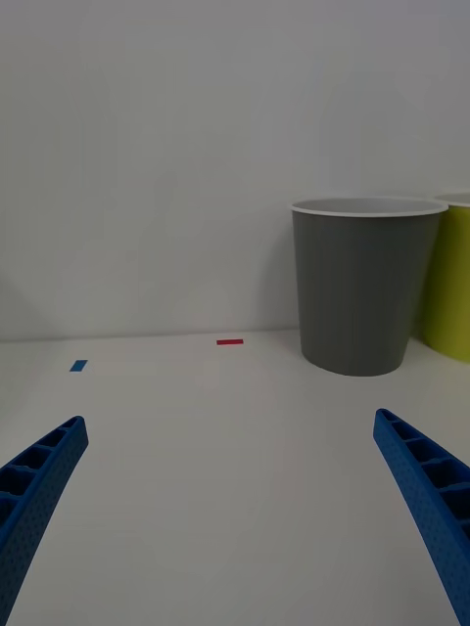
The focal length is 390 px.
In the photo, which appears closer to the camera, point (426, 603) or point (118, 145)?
point (426, 603)

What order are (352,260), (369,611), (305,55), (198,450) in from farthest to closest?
(305,55) → (352,260) → (198,450) → (369,611)

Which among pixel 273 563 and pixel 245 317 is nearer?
pixel 273 563

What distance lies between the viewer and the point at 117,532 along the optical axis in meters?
0.313

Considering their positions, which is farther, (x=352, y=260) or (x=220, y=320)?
(x=220, y=320)

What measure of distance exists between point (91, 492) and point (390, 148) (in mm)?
617

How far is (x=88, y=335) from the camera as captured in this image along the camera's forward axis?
693 millimetres

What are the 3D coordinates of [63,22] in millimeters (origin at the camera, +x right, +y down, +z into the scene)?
(-230, -395, 513)

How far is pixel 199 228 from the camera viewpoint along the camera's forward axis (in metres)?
0.629

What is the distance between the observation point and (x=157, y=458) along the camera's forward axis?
40.0cm

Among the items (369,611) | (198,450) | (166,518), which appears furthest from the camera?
(198,450)

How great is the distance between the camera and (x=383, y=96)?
568 mm

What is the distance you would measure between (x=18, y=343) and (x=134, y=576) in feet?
1.762

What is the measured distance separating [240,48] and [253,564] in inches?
24.20

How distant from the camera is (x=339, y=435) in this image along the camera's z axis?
16.83 inches

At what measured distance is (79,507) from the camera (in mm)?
340

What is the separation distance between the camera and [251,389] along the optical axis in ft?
1.717

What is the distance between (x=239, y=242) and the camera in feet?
2.102

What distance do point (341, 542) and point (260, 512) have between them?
0.225ft

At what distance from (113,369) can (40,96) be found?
40.9 cm

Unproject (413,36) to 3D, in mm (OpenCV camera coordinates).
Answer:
(256, -396, 541)

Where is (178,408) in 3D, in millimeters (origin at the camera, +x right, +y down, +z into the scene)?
(-69, 118, 486)

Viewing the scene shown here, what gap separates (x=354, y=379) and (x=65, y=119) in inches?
22.10
